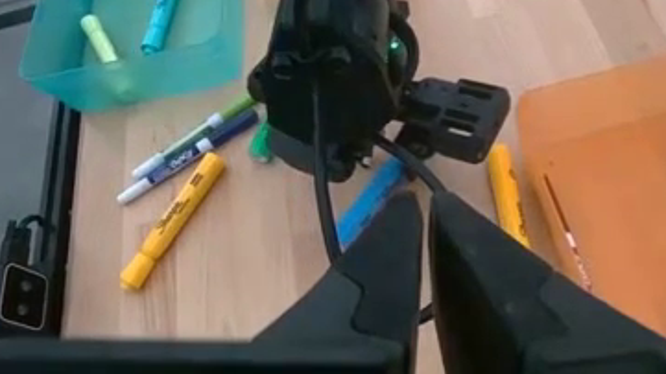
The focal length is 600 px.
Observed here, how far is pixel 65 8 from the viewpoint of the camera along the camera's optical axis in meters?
0.604

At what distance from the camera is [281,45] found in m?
0.270

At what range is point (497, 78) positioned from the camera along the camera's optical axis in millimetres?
490

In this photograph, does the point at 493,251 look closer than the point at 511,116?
Yes

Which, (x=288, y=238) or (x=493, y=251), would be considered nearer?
(x=493, y=251)

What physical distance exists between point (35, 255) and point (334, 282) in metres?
0.500

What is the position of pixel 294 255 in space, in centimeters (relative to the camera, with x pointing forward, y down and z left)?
(46.7, 5.1, 2.8)

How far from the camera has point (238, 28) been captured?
0.566m

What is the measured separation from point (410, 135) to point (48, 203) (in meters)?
0.340

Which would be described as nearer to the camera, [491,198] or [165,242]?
[491,198]

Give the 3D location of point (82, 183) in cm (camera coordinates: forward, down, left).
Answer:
(55.0, -0.5, 22.1)

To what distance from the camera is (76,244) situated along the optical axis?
52.3 cm

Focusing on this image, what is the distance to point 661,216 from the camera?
0.408m

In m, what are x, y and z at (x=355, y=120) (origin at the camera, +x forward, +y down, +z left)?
(0.300, -0.034, -0.011)

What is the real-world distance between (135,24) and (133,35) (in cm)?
1.5

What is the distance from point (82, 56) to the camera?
23.99 inches

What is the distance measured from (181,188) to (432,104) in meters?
0.243

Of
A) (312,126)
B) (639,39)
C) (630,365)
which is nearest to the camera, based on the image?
(630,365)

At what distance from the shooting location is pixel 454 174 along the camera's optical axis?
0.463m

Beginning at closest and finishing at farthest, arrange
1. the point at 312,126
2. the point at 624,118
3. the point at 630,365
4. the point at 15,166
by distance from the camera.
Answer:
the point at 630,365 → the point at 312,126 → the point at 624,118 → the point at 15,166

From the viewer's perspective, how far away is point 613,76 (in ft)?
1.308

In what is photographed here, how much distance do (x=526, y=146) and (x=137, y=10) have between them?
42.4 centimetres

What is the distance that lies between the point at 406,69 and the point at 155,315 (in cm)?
26.8
